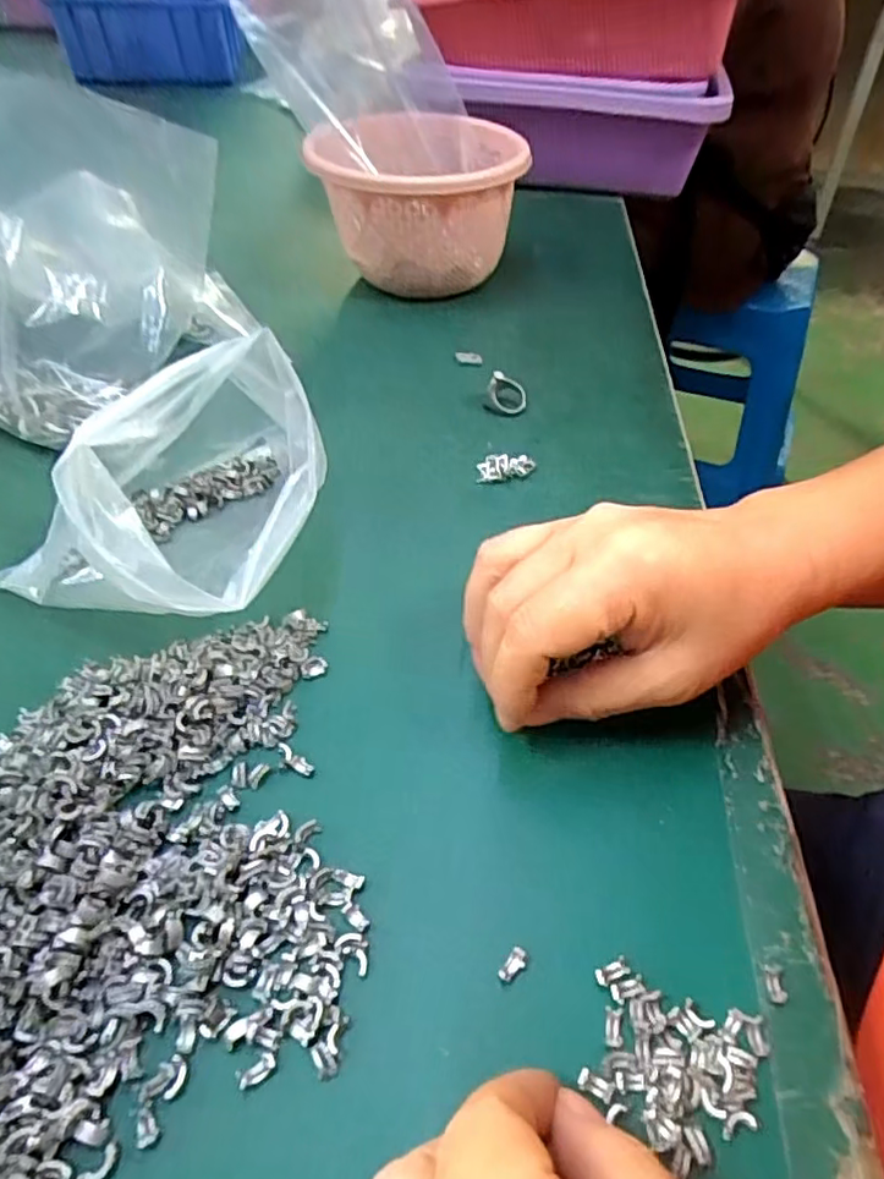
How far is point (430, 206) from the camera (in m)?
0.468
